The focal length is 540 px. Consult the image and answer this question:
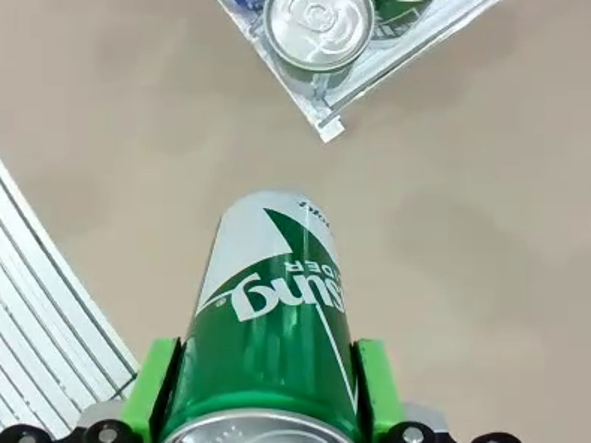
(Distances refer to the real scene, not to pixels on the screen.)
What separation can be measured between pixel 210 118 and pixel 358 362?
0.288m

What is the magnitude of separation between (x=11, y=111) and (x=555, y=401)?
51.7cm

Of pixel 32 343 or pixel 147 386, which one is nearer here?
pixel 147 386

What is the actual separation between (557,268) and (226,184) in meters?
0.265

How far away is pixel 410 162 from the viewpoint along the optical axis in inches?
15.18

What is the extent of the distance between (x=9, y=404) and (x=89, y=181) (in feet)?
1.196

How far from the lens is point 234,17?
14.80 inches

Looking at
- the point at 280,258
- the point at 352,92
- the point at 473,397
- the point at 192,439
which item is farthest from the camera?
the point at 473,397

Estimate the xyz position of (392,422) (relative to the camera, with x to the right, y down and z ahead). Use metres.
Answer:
(0.021, 0.043, 0.109)

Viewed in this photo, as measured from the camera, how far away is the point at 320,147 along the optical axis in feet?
1.270

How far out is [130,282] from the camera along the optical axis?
0.408 metres

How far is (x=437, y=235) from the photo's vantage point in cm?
39.2

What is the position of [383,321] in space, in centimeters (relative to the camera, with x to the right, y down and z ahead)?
(6.8, 7.5, 40.3)

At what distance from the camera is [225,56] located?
38.2 cm

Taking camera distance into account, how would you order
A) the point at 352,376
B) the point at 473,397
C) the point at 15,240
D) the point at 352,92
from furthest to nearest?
the point at 15,240 → the point at 473,397 → the point at 352,92 → the point at 352,376

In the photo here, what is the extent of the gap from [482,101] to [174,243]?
0.837ft

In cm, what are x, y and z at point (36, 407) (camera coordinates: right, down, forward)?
(-30.9, 22.7, 57.1)

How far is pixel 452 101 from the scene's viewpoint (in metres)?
0.378

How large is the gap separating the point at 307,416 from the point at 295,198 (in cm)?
10.7

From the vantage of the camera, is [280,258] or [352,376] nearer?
[352,376]

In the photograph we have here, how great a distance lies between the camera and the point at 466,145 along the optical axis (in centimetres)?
38.2

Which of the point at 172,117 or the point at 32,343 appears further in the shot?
the point at 32,343

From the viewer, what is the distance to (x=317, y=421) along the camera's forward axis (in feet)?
0.330
